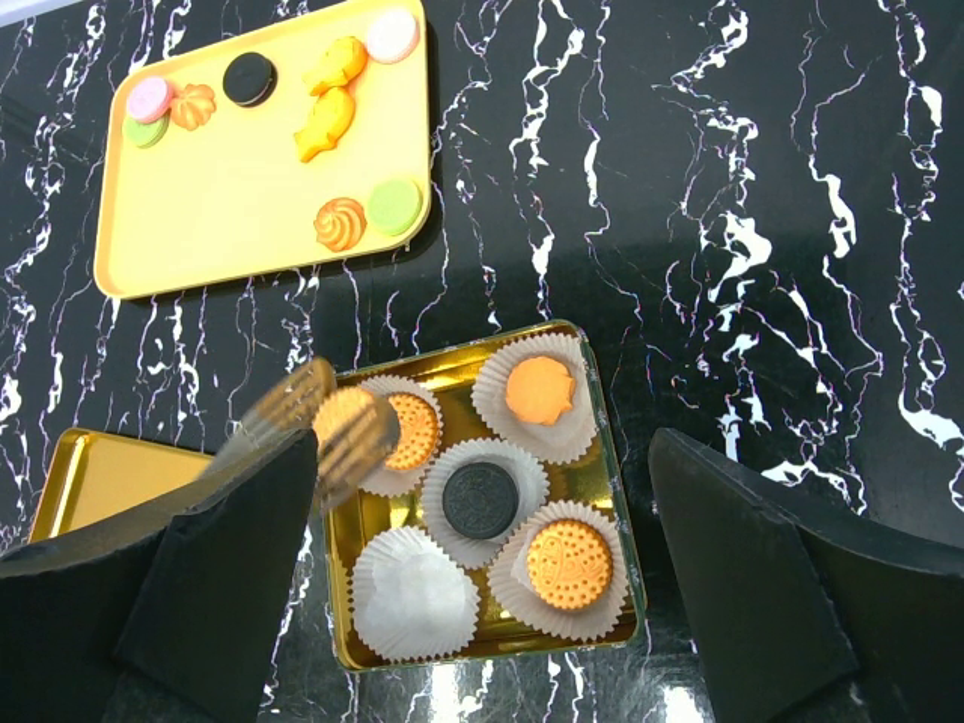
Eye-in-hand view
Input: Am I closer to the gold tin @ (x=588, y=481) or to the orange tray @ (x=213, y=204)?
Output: The gold tin
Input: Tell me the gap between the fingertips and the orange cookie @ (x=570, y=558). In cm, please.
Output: 20.8 centimetres
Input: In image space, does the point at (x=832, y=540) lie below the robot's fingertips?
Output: Yes
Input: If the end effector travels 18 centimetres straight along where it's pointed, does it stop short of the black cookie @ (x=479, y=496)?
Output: No
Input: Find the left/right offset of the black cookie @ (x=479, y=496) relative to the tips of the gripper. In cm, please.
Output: 0.3 centimetres left
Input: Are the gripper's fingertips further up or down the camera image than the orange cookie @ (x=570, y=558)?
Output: Up
